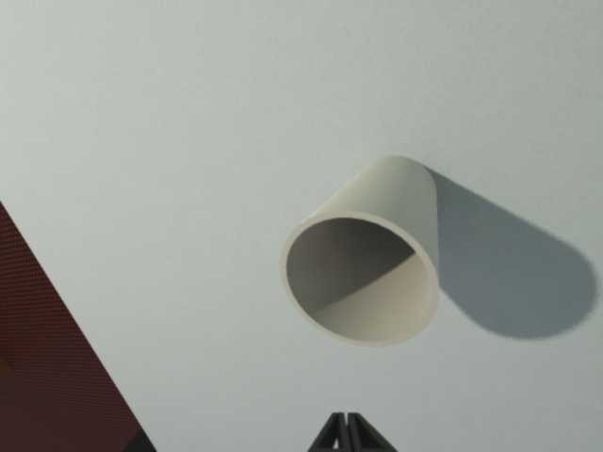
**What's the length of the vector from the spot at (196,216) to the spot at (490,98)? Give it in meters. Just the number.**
0.211

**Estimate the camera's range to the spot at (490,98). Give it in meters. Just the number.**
0.212

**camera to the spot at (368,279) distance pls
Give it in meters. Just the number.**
0.222

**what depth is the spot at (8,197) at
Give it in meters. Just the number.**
0.392

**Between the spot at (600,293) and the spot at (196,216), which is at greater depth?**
spot at (196,216)

